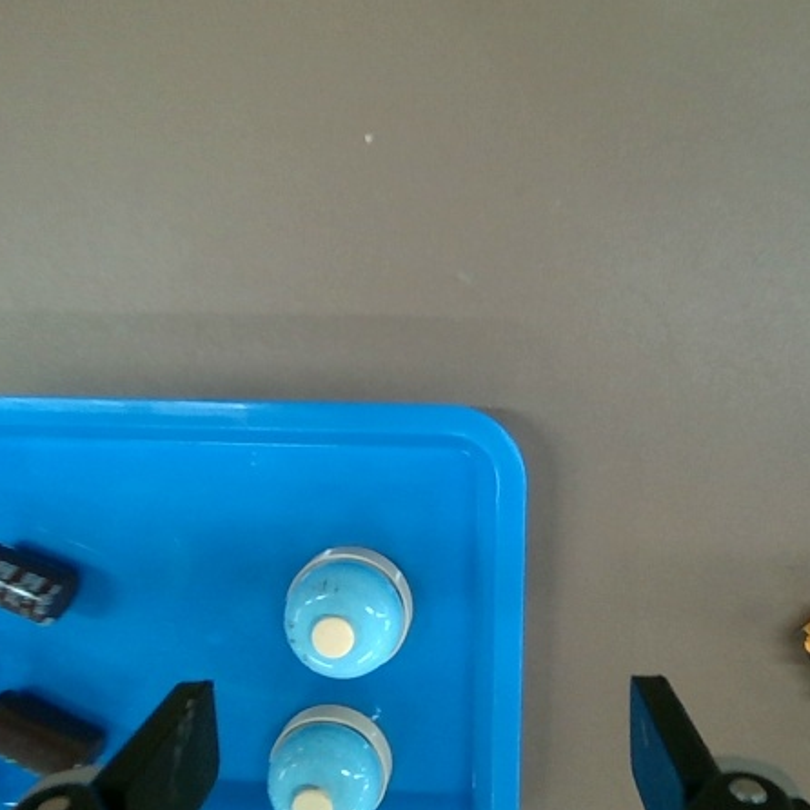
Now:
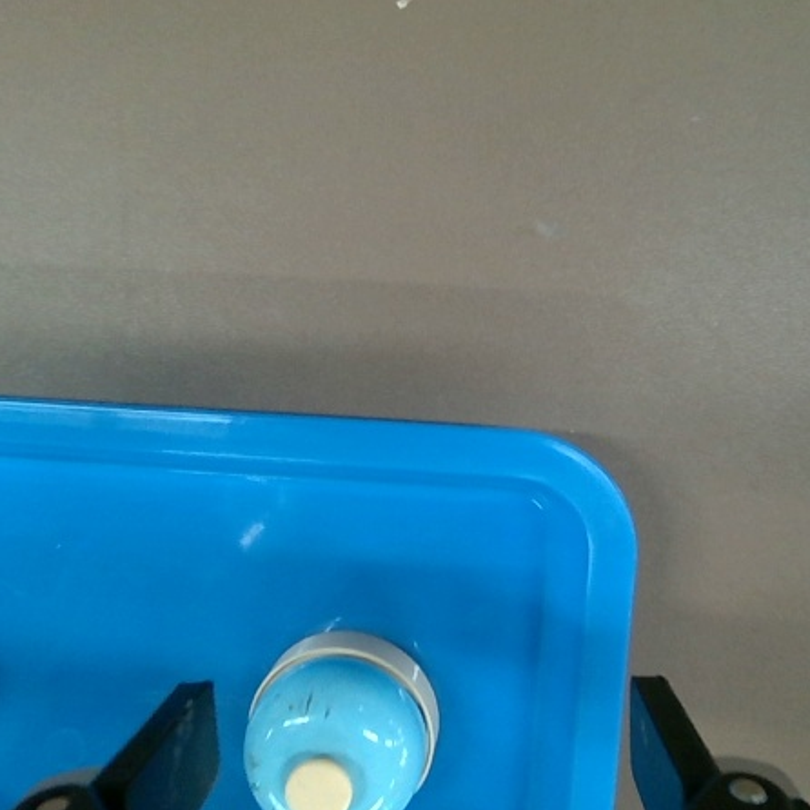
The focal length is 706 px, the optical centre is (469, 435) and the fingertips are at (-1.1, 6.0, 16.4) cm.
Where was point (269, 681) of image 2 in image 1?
[300, 578]
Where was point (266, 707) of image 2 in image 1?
[297, 592]
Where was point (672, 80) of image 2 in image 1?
[542, 180]
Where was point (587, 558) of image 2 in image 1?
[496, 487]
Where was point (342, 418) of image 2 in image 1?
[337, 402]
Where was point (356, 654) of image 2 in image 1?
[356, 558]
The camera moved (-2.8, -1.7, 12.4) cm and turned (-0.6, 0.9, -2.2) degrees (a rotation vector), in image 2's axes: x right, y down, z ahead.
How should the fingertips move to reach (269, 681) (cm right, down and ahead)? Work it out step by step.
Same point in image 1: (300, 578)
Lens distortion: small
With the camera's turn undone = (300, 578) rotated by (0.6, -0.9, 2.2) degrees = (283, 564)
Parallax in y = 564 - 681 = -117 px
Pixels from centre = 564 - 435 = 129 px
Depth = (focal length * move down - pixels from centre * move ahead) / parallax = (706 * (-1.7) - 129 * 12.4) / (-117) = (-1200.2 - 1599.6) / (-117) = -2799.8 / (-117) = 23.9 cm
Right of the camera = (x - centre x) * depth / focal length = (269 - 469) * 23.9 / 706 = -6.8 cm
Down from the camera = (y - centre y) * depth / focal length = (681 - 435) * 23.9 / 706 = 8.3 cm
From the fingertips = (right, down, depth) - fingertips = (-6.8, 8.3, 23.9) - (-1.1, 6.0, 16.4) = (-5.7, 2.3, 7.5) cm
Would the fingertips close on that exact spot? no
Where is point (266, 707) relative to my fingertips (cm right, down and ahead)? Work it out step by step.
Same point in image 1: (297, 592)
Lens distortion: small
With the camera's turn undone = (297, 592) rotated by (0.6, -0.9, 2.2) degrees = (280, 578)
Parallax in y = 578 - 707 = -129 px
Pixels from centre = 578 - 435 = 143 px
Depth = (focal length * move down - pixels from centre * move ahead) / parallax = (706 * (-1.7) - 143 * 12.4) / (-129) = (-1200.2 - 1773.2) / (-129) = -2973.4 / (-129) = 23.0 cm
Right of the camera ≈ -6.7 cm
Down from the camera ≈ 9.0 cm
From the fingertips = (right, down, depth) - fingertips = (-6.7, 9.0, 23.0) - (-1.1, 6.0, 16.4) = (-5.6, 3.0, 6.6) cm
Would the fingertips close on that exact spot? no
